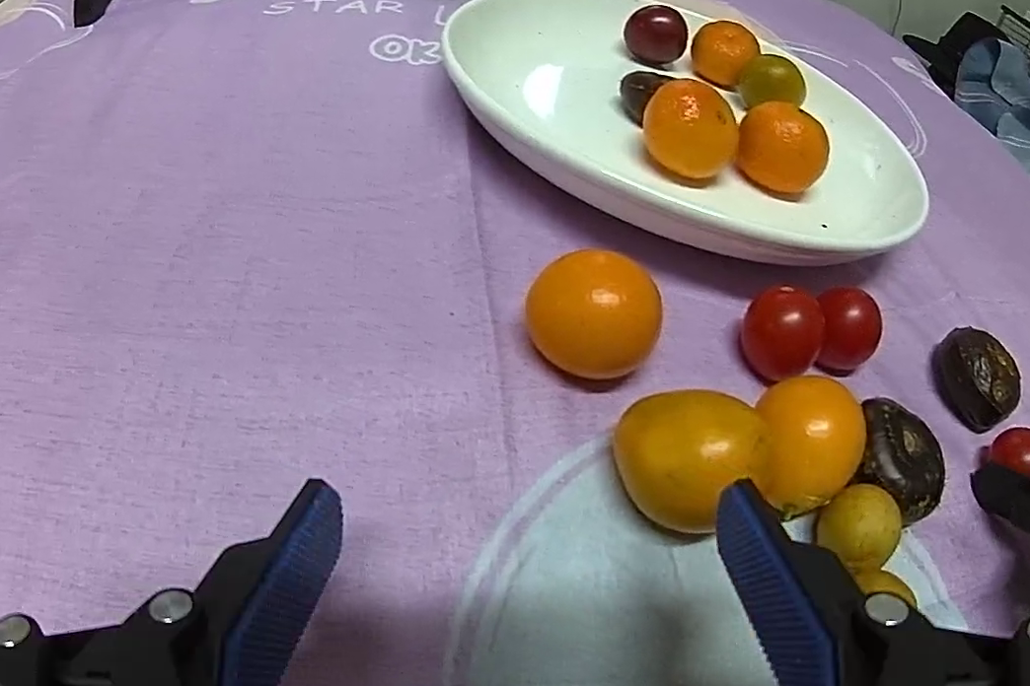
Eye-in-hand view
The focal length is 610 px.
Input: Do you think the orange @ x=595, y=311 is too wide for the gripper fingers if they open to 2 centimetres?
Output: Yes.
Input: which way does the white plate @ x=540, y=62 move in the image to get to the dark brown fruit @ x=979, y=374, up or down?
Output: down
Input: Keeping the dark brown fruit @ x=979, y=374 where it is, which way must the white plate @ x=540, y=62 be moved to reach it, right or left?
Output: right
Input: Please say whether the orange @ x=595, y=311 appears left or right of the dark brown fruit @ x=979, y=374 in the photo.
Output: left
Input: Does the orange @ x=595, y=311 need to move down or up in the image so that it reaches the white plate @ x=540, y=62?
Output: up
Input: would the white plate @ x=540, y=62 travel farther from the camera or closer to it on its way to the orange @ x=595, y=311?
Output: closer
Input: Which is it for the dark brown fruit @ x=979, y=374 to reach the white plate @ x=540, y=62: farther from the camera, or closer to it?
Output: farther
